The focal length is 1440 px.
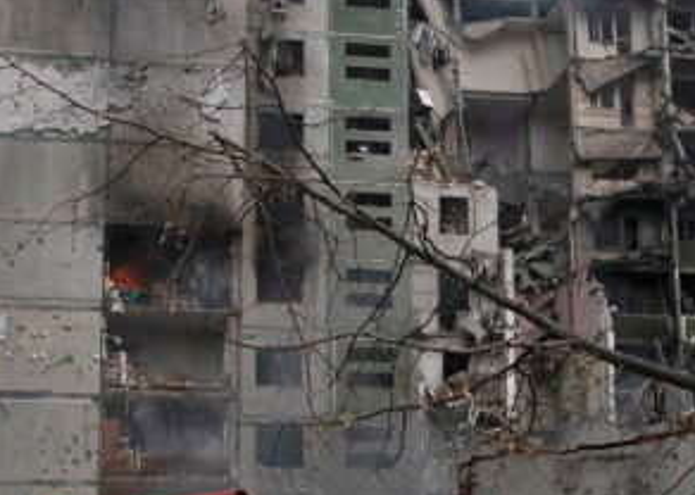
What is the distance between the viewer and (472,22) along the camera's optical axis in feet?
178

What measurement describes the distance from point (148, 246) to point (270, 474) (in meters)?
8.10

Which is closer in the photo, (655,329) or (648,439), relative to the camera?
(648,439)

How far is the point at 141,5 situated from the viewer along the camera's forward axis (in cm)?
4629

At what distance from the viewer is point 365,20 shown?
158ft

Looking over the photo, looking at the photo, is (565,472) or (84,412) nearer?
(565,472)

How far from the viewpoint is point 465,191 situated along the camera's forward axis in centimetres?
4528

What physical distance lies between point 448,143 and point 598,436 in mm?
27657

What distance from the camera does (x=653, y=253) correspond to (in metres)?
48.3

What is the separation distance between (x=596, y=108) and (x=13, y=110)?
64.6 ft

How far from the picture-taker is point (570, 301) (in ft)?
158

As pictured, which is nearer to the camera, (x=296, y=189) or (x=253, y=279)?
(x=296, y=189)

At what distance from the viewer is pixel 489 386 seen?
14.9ft

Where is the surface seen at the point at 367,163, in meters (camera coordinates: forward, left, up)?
(46.74, -0.66, 2.72)

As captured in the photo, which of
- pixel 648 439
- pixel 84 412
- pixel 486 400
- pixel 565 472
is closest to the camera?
pixel 648 439

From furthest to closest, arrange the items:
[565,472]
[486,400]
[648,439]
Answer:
[565,472], [486,400], [648,439]

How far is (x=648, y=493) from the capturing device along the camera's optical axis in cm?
1914

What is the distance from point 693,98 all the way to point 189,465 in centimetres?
2234

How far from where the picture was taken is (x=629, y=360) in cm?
401

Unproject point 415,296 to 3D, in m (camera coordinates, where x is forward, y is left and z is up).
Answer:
(44.65, -2.11, -1.52)

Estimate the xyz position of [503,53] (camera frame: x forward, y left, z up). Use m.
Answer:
(52.46, -5.67, 7.03)

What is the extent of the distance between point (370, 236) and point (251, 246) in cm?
376

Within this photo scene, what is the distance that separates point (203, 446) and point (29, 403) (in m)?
5.23
